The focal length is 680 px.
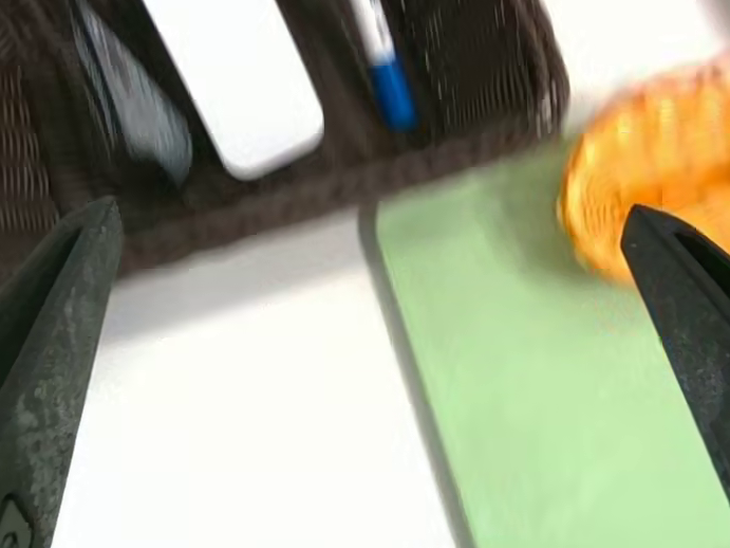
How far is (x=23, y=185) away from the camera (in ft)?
1.132

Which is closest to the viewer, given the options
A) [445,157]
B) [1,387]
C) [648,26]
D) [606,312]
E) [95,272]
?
[1,387]

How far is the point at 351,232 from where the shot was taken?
40.2cm

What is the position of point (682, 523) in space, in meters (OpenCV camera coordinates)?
(0.170, 0.133, 0.380)

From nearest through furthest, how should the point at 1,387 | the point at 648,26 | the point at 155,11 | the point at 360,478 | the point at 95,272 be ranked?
the point at 1,387
the point at 95,272
the point at 155,11
the point at 360,478
the point at 648,26

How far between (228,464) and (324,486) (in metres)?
0.053

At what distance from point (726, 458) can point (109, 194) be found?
1.149 ft

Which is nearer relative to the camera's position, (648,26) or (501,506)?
(501,506)

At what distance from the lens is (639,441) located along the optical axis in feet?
1.273

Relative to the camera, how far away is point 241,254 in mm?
393

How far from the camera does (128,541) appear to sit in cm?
35.4

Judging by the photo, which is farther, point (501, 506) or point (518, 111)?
point (501, 506)

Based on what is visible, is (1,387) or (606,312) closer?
(1,387)

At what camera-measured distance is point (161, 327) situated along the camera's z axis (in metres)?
0.379

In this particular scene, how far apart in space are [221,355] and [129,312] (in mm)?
58

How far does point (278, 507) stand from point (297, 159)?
0.194 metres

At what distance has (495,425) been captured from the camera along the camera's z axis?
1.255ft

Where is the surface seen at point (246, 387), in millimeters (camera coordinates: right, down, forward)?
(-66, 62, 376)

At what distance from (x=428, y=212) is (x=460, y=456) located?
0.139 metres

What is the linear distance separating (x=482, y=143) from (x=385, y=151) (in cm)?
10.0

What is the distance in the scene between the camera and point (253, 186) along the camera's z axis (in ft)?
1.277

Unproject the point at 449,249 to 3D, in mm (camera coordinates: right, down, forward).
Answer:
(49, -15, 402)

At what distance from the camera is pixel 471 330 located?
393 mm
